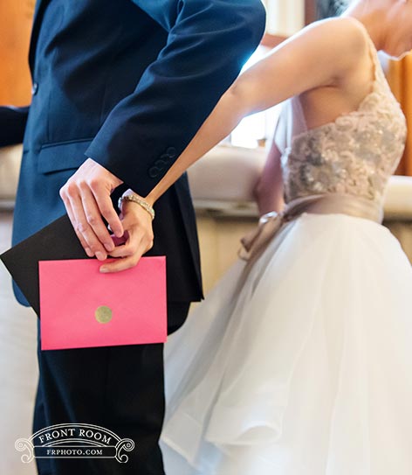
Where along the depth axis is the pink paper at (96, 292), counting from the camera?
108.4 centimeters or so.
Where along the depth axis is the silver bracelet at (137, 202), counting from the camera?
About 110.3 centimeters.
